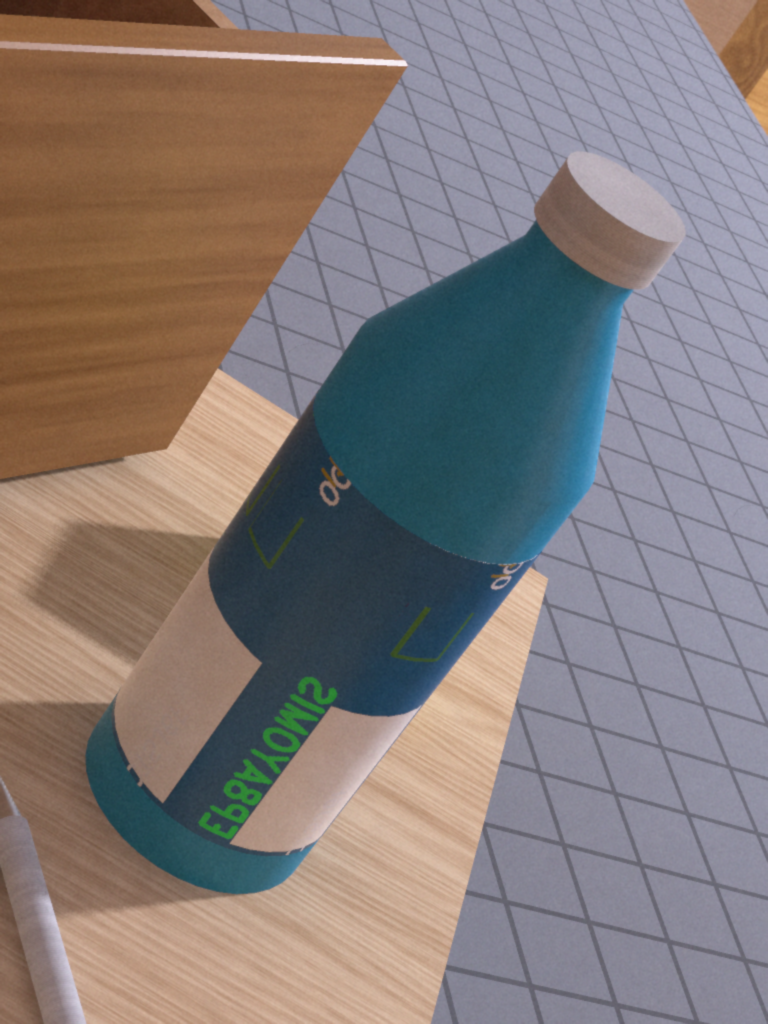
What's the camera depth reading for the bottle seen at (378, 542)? About 46.8 cm.
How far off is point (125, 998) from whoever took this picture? About 48.5 cm.
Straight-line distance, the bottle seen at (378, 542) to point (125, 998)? About 11.9 cm.
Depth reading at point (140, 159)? About 52.5 cm.
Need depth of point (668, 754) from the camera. About 68.6 cm.
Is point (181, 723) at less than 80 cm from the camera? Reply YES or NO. YES.
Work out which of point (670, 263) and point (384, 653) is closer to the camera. Point (384, 653).
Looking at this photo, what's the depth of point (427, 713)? About 63.1 cm.
